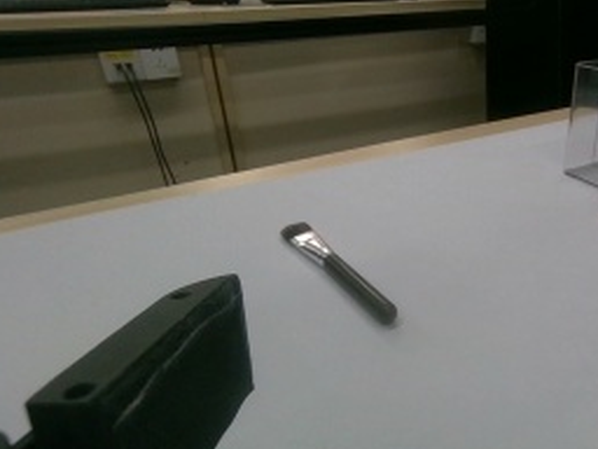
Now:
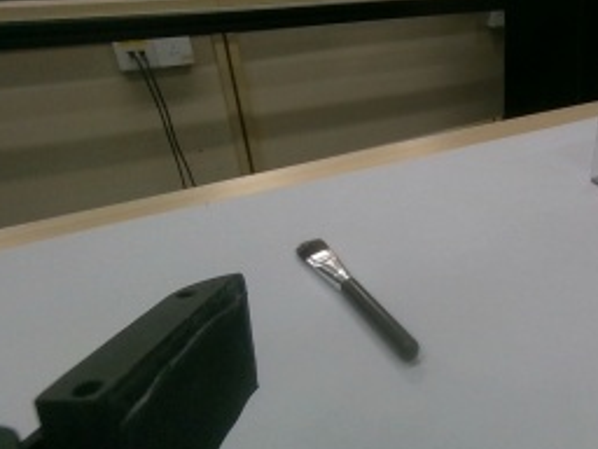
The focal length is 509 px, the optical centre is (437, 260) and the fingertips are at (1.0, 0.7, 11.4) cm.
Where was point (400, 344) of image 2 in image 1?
[379, 309]
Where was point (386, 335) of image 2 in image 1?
[366, 302]
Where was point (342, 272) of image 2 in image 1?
[325, 250]
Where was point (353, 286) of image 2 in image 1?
[336, 261]
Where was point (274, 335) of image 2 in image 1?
[258, 305]
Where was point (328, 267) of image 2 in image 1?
[311, 246]
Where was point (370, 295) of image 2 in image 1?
[351, 269]
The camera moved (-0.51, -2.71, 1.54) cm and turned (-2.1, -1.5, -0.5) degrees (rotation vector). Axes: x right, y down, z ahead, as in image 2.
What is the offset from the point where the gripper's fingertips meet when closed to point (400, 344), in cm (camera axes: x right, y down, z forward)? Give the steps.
In image 1: (379, 309)
Lens distortion: small
Corrected for the turn = (379, 309) rotated by (2.1, 1.5, 0.5) degrees = (392, 290)
Disparity in y = 290 - 344 = -54 px
Pixels from centre = 290 - 260 = 30 px
Depth = (focal length * move down - pixels from centre * move ahead) / disparity = (509 * (-2.71) - 30 * 1.54) / (-54) = (-1379.39 - 46.2) / (-54) = -1425.59 / (-54) = 26.4 cm
Right of the camera = (x - centre x) * depth / focal length = (400 - 437) * 26.4 / 509 = -1.9 cm
Down from the camera = (y - centre y) * depth / focal length = (344 - 260) * 26.4 / 509 = 4.4 cm
Offset = (right, down, depth) - fingertips = (-1.9, 4.4, 26.4) - (1.0, 0.7, 11.4) = (-2.9, 3.7, 15.0) cm
Between the fingers? no
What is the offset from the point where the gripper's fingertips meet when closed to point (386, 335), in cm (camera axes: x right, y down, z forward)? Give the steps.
In image 1: (366, 302)
Lens distortion: small
Corrected for the turn = (366, 302) rotated by (2.1, 1.5, 0.5) degrees = (379, 283)
Disparity in y = 283 - 335 = -52 px
Pixels from centre = 283 - 260 = 23 px
Depth = (focal length * move down - pixels from centre * move ahead) / disparity = (509 * (-2.71) - 23 * 1.54) / (-52) = (-1379.39 - 35.42) / (-52) = -1414.81 / (-52) = 27.2 cm
Right of the camera = (x - centre x) * depth / focal length = (386 - 437) * 27.2 / 509 = -2.7 cm
Down from the camera = (y - centre y) * depth / focal length = (335 - 260) * 27.2 / 509 = 4.0 cm
Offset = (right, down, depth) - fingertips = (-2.7, 4.0, 27.2) - (1.0, 0.7, 11.4) = (-3.7, 3.3, 15.8) cm
Between the fingers? no
